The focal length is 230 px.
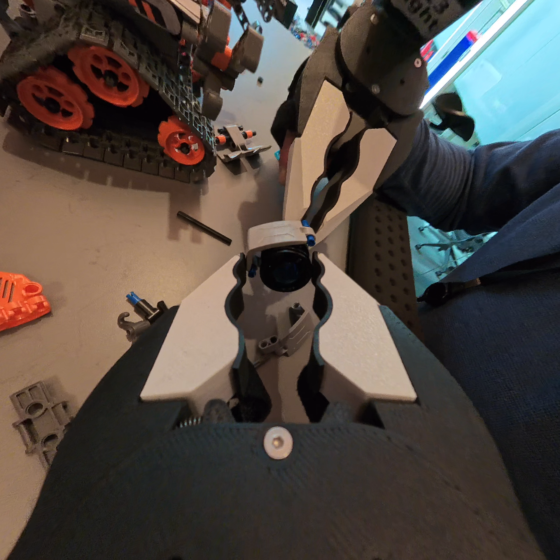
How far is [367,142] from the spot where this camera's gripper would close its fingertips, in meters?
0.098

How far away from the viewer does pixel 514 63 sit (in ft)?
8.015

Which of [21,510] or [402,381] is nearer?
[402,381]

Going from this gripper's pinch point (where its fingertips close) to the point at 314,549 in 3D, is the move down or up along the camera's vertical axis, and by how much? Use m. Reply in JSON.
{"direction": "down", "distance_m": 0.058}

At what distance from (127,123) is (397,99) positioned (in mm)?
212

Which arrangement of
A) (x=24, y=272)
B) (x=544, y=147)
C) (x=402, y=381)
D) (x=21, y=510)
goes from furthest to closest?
(x=544, y=147)
(x=24, y=272)
(x=21, y=510)
(x=402, y=381)

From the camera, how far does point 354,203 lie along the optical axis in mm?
160

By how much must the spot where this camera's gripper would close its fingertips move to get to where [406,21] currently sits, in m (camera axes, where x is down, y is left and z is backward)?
(-0.153, -0.082, -0.001)

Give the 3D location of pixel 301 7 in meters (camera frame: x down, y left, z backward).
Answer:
(-3.791, -0.302, -3.268)

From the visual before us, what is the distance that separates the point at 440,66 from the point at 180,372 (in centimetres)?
498.5

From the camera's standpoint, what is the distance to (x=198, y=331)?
8.1cm

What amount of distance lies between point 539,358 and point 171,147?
0.344 m

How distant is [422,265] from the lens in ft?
8.620

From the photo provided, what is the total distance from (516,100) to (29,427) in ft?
12.449

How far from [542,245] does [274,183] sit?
0.269 m

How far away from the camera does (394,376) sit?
6.6 centimetres

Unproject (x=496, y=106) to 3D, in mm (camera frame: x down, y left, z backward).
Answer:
(-1831, -2283, -2480)

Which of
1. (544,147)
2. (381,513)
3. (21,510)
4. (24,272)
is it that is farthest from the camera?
(544,147)

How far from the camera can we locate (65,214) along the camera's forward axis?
0.497 feet

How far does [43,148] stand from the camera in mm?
161

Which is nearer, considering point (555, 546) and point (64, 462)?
point (64, 462)

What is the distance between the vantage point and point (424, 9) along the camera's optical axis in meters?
0.140

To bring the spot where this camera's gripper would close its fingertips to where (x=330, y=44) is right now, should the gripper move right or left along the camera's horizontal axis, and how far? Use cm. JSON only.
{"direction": "right", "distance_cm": 3.1}

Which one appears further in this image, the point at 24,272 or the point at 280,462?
the point at 24,272

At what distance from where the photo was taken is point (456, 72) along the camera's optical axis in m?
2.960

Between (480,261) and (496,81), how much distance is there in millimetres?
3771

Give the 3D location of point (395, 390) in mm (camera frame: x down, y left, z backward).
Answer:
(30, -31, -63)
